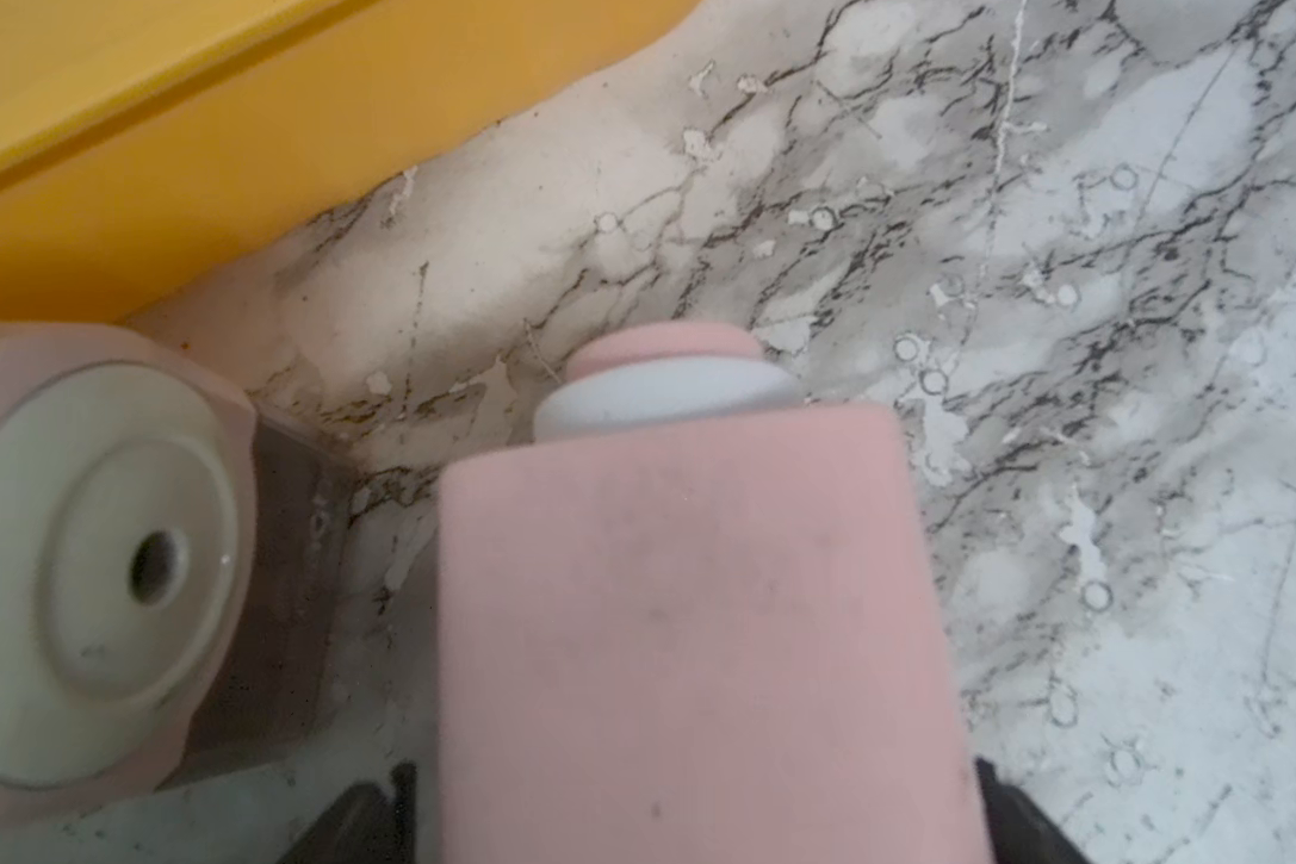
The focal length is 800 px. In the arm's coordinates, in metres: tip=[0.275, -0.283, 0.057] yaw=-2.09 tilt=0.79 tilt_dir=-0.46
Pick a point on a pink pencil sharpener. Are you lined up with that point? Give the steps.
Pink pencil sharpener: pixel (684, 632)
Where the gripper would land if lowered vertically: (666, 820)
Gap right in the picture ≈ 0.004 m
Gap up in the picture ≈ 0.019 m
Picture right, in the arm's axes = (cos(yaw), sin(yaw)) = (cos(-2.09), sin(-2.09)) = (-0.496, -0.868)
Picture up, in the arm's axes = (-sin(yaw), cos(yaw)) = (0.868, -0.496)
Move = gap right · picture right + gap up · picture up = 0.004 · (-0.496, -0.868) + 0.019 · (0.868, -0.496) = (0.015, -0.013) m
Target = tip + move = (0.275, -0.283) + (0.015, -0.013) = (0.290, -0.296) m
Length of the move = √(0.015² + (-0.013)²) = 0.01985 m
Lined up (within 0.02 m)? 0.01985 < 0.02, so yes
